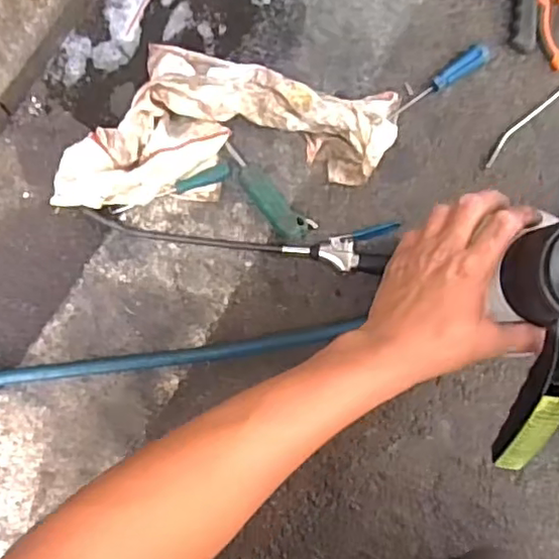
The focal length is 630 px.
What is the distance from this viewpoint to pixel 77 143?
0.688 m

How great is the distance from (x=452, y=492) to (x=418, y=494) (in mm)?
36

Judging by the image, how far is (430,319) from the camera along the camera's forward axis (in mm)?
422

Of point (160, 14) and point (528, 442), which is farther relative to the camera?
point (160, 14)

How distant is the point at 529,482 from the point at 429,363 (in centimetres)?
31.4

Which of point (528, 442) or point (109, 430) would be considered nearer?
point (528, 442)

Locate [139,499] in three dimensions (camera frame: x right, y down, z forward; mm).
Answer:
(-72, 116, 320)

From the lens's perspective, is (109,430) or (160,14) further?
(160,14)

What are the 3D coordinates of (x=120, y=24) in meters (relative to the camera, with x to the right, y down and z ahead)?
(-0.178, -0.284, 0.725)

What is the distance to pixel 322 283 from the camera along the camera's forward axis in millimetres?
676

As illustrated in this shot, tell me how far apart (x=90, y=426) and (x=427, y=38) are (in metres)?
0.573

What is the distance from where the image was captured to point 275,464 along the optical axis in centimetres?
37.6

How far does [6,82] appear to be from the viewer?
67.1 centimetres

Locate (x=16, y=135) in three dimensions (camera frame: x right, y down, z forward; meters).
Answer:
(-0.288, -0.155, 0.703)

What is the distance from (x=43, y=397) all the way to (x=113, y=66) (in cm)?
37.2

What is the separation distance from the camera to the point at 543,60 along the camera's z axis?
731 millimetres

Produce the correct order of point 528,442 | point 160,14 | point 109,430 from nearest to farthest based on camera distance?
1. point 528,442
2. point 109,430
3. point 160,14

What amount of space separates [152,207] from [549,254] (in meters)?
0.426

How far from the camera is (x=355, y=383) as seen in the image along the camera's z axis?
404 millimetres

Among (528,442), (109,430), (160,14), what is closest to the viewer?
(528,442)

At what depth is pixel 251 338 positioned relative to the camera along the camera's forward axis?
0.670 metres

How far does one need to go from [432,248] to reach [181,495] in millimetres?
245

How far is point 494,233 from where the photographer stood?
0.433 meters
